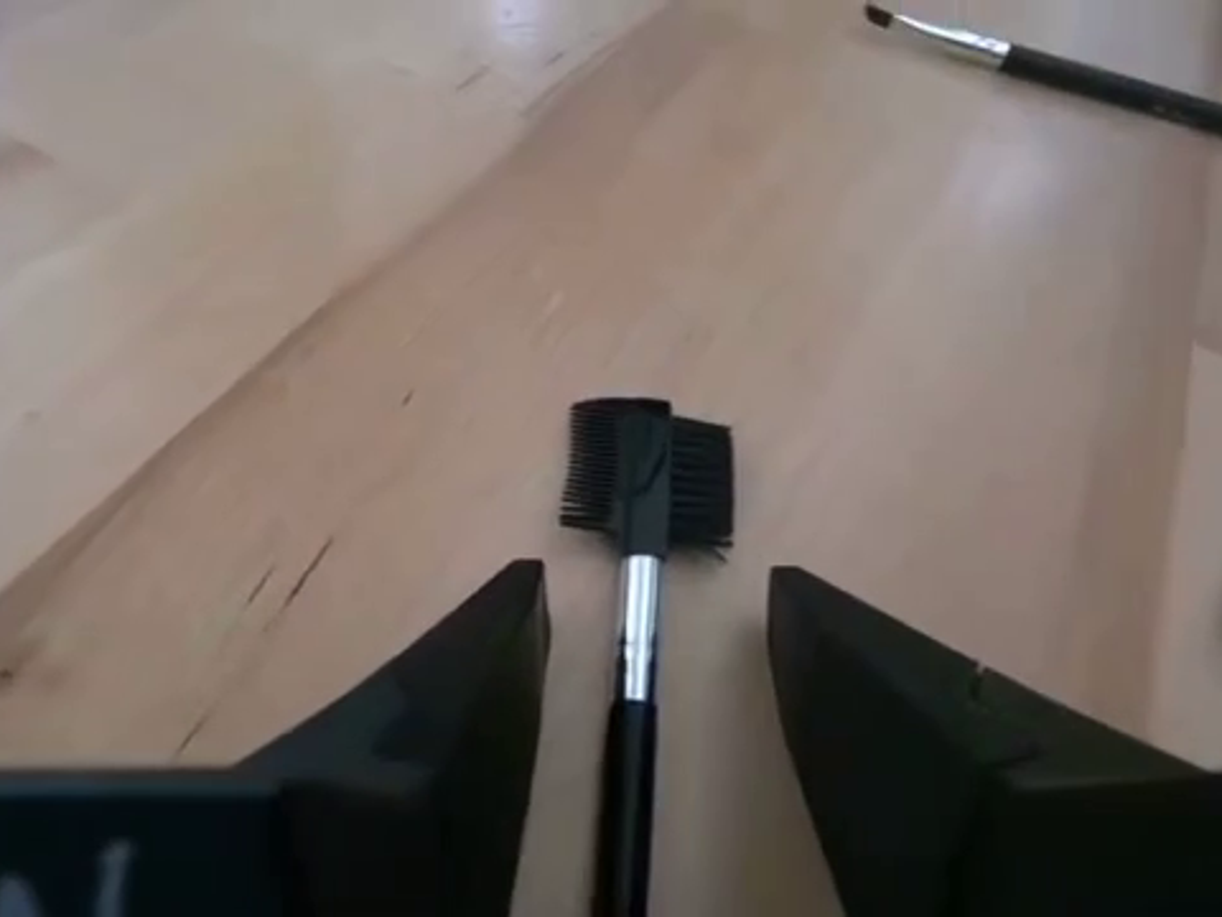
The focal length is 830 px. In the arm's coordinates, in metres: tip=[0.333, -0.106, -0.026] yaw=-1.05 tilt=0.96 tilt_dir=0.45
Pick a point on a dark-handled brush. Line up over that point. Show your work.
Dark-handled brush: at (647, 462)
Spot straight below the gripper: (660, 609)
Gap right in the image ≈ -0.004 m
Gap up in the image ≈ 0.013 m
Image right, in the arm's axes = (cos(yaw), sin(yaw)) = (cos(-1.05), sin(-1.05)) = (0.498, -0.867)
Image up, in the arm's axes = (-sin(yaw), cos(yaw)) = (0.867, 0.498)
Move = gap right × image right + gap up × image up = -0.004 × (0.498, -0.867) + 0.013 × (0.867, 0.498) = (0.009, 0.010) m
New position = tip + move = (0.333, -0.106) + (0.009, 0.010) = (0.342, -0.096) m
Length of the move = √(0.009² + 0.010²) = 0.013 m
Already lined up (within 0.02 m)? 0.013 < 0.02, so yes
